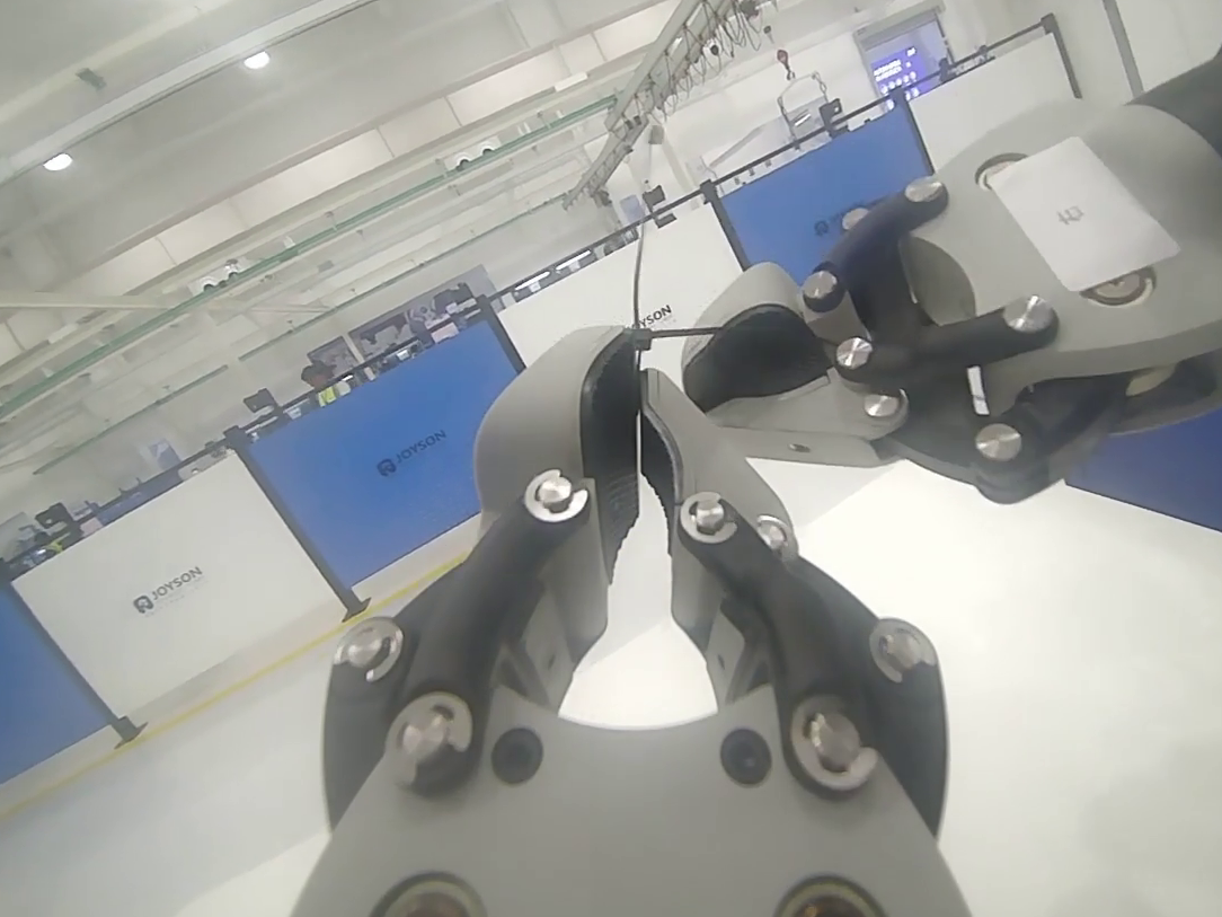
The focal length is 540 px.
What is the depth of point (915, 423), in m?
0.120
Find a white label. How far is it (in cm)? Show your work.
Location: (1074, 210)
Opposite edges: (1038, 250), (1123, 185)
Span in pixels = sqrt((1123 - 1038)**2 + (250 - 185)**2) = 107 px
Physical span ~ 2.1 cm
Depth = focal length * physical span / span in pixels = 540 * 2.1 / 107 = 10.6 cm
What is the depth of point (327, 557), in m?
2.922
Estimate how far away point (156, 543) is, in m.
2.742
